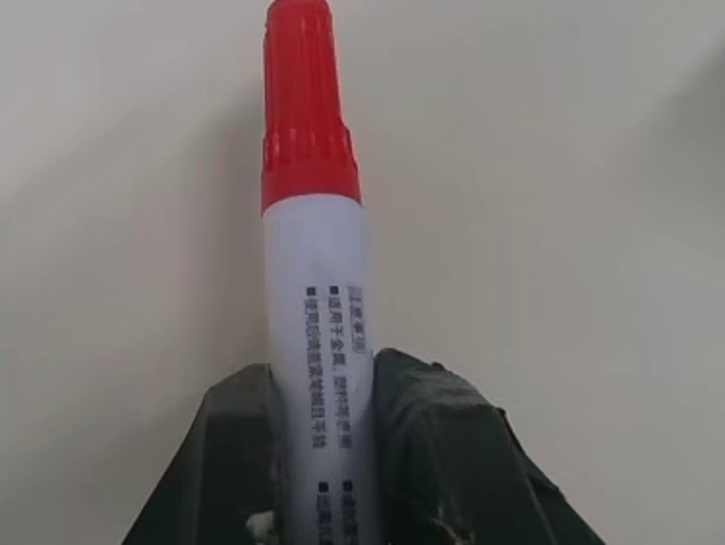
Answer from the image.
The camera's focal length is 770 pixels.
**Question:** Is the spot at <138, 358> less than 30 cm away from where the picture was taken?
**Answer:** yes

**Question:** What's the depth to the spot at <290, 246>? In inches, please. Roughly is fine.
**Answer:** 4

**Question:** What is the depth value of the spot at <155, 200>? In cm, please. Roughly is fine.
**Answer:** 14

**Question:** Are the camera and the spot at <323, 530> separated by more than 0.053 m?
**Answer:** yes

